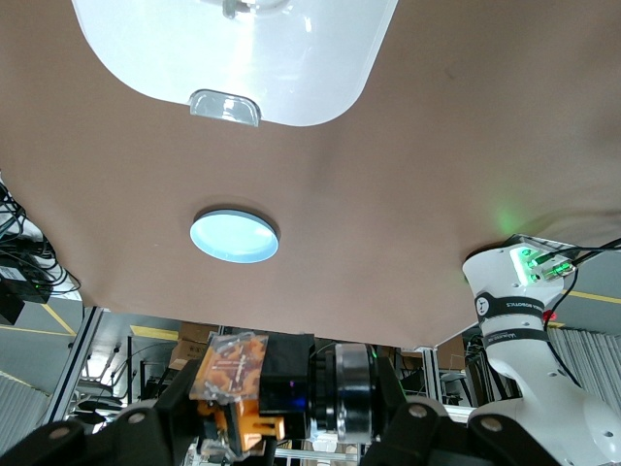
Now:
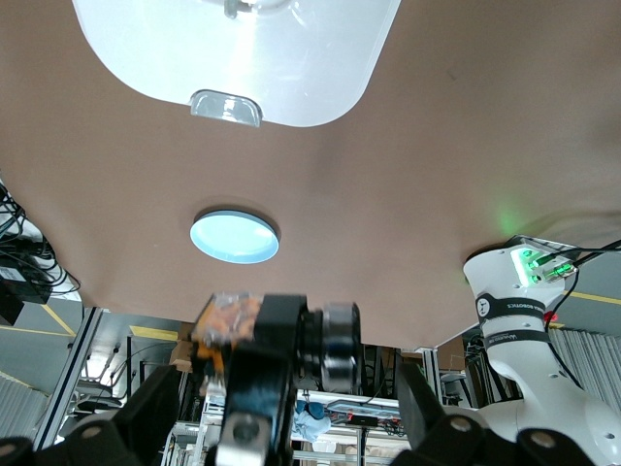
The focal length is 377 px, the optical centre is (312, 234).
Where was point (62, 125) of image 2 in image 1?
[62, 125]
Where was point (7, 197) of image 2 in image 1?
[7, 197]
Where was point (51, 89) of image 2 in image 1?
[51, 89]
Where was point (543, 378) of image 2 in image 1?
[542, 376]
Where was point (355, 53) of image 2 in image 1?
[353, 53]
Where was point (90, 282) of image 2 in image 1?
[91, 282]
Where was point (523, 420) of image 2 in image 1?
[522, 418]
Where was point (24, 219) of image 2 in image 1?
[25, 219]
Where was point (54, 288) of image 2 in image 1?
[55, 288]
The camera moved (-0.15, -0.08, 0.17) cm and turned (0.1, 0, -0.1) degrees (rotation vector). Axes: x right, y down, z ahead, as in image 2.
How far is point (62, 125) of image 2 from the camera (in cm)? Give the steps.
Same point in image 1: (62, 125)
Lens distortion: small
Without the rotation = (62, 125) rotated by (-0.1, 0, 0.1) degrees = (62, 125)
Disparity in x = 62 - 62 = 0 px, too small to triangulate
Estimated depth ≈ 58.1 cm
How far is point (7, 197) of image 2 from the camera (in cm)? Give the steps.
Same point in image 1: (7, 197)
Lens distortion: small
Without the rotation = (7, 197) rotated by (-0.1, 0, 0.1) degrees = (7, 197)
Disparity in x = 7 - 7 = 0 px, too small to triangulate
Estimated depth ≈ 74.4 cm
